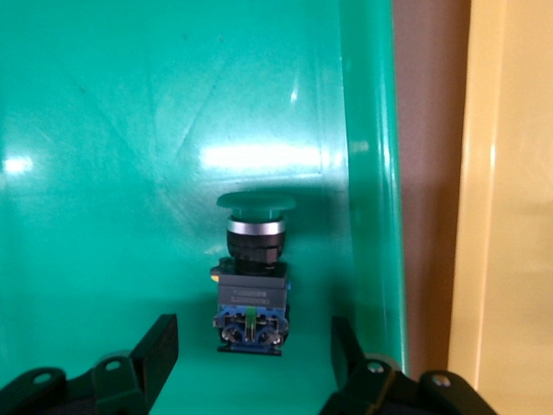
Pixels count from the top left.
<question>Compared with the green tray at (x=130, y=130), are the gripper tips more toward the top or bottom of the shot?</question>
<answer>bottom</answer>
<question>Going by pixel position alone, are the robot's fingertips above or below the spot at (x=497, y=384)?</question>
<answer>above</answer>
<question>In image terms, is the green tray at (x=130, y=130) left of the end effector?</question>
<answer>yes</answer>
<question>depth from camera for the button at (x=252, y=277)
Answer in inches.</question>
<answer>6.4</answer>
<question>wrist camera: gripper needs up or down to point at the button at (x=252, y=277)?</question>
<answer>up</answer>
